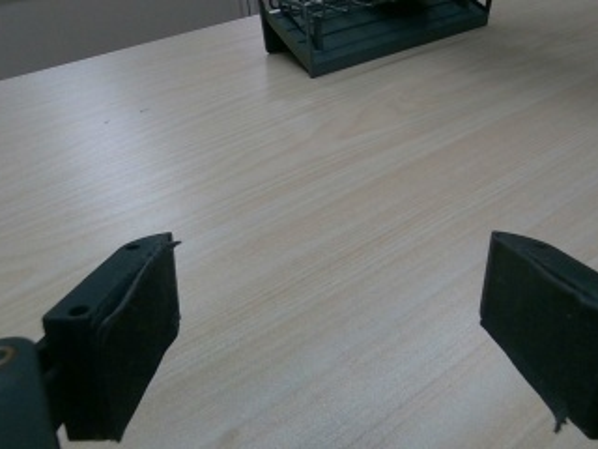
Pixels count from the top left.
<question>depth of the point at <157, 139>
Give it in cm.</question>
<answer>Estimated at 32 cm.</answer>
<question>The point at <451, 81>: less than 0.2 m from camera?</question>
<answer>No.</answer>
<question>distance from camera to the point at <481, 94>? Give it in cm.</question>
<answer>Roughly 33 cm.</answer>
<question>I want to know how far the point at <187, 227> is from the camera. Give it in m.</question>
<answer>Estimated at 0.23 m.</answer>
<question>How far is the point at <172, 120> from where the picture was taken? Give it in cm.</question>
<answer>Its depth is about 34 cm.</answer>
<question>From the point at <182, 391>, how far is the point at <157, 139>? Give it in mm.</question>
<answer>Around 216 mm, point to point.</answer>
